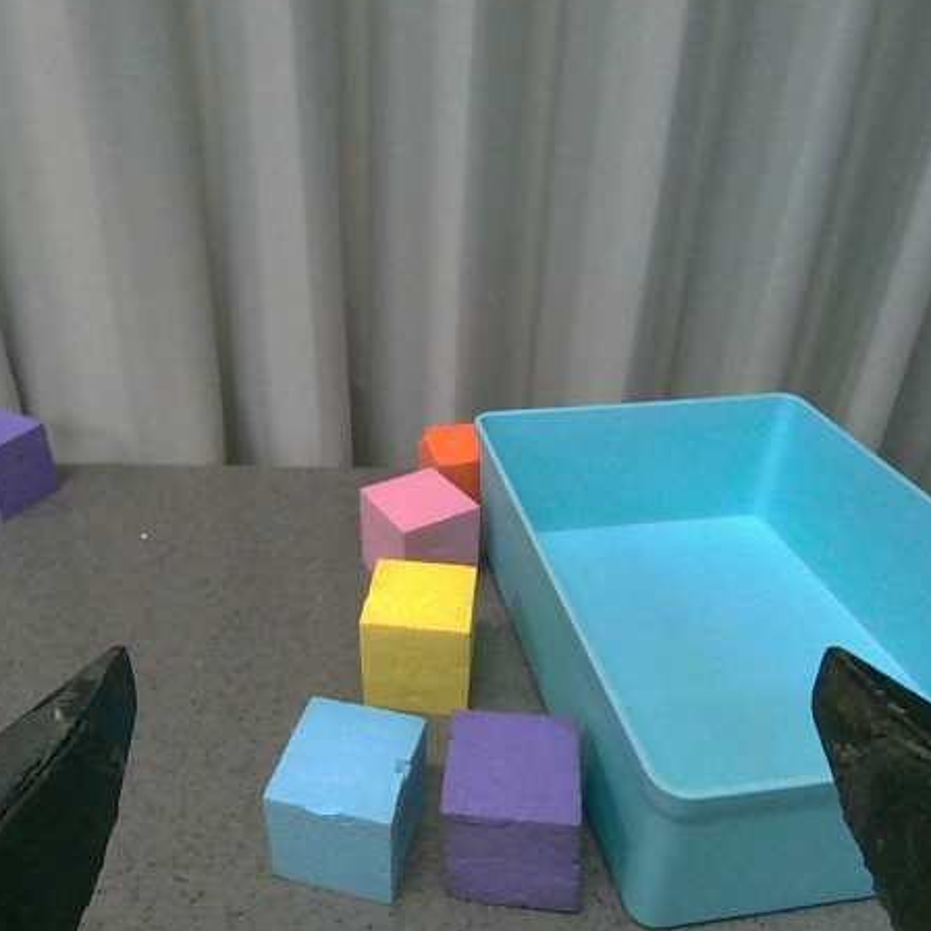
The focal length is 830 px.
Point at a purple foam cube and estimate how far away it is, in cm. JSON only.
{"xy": [514, 807], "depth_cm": 34.3}
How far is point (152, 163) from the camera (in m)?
0.589
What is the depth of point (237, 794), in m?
0.419
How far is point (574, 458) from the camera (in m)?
0.591
